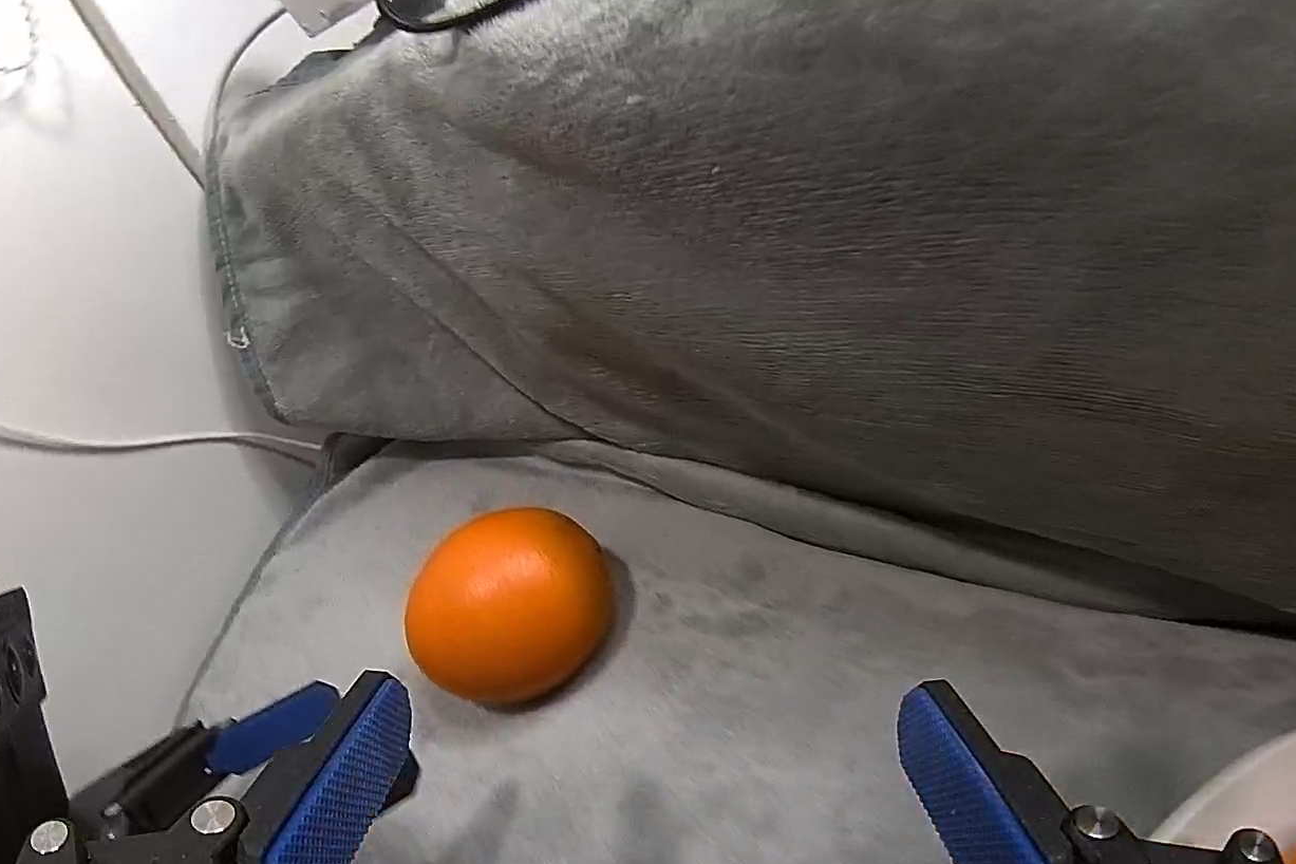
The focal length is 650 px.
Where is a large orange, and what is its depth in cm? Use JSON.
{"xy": [509, 617], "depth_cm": 20.0}
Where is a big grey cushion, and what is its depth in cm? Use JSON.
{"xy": [858, 155], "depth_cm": 10.4}
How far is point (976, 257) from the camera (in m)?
0.107
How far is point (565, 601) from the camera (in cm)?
20.5
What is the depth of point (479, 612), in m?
0.201
